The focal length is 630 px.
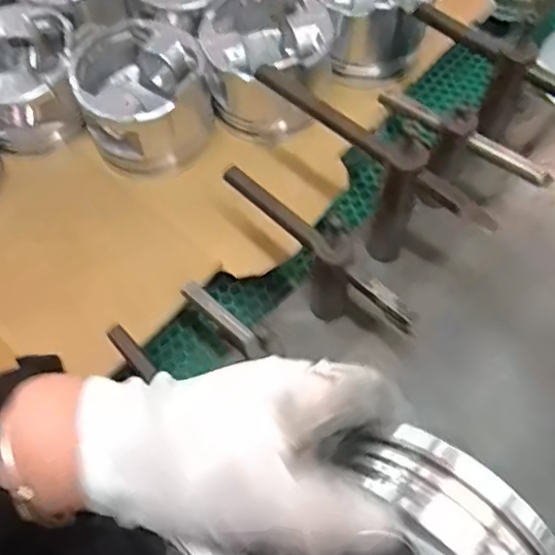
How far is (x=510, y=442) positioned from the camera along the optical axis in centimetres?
37.6

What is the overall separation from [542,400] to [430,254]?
0.120m

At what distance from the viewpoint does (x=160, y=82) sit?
1.653 feet

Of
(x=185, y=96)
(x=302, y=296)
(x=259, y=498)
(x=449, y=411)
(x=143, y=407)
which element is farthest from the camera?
(x=185, y=96)

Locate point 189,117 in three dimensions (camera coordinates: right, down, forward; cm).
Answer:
(-7.1, -12.9, 49.8)

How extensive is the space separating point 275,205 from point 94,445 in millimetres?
194

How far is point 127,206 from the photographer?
19.95 inches

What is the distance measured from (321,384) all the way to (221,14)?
0.357 metres

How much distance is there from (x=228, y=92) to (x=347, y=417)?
0.317m

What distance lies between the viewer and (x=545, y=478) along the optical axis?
36.8 cm

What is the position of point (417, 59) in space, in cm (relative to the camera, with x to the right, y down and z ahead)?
(12.2, -19.1, 55.0)

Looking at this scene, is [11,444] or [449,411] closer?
[11,444]

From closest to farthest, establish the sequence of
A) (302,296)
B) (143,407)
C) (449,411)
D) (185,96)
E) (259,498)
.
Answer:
(259,498)
(143,407)
(449,411)
(302,296)
(185,96)

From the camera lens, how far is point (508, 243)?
0.452m

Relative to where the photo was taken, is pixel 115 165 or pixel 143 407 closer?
pixel 143 407

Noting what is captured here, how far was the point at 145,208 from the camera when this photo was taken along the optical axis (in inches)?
19.82

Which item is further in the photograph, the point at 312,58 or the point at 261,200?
the point at 312,58

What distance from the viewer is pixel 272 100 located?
0.496 metres

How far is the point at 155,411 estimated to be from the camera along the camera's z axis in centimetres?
24.7

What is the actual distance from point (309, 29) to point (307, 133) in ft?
0.266

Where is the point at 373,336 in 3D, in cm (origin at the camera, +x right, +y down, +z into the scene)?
(6.2, 3.8, 41.4)

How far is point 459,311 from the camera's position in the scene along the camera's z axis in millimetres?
424

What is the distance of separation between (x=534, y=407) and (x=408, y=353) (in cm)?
7.8
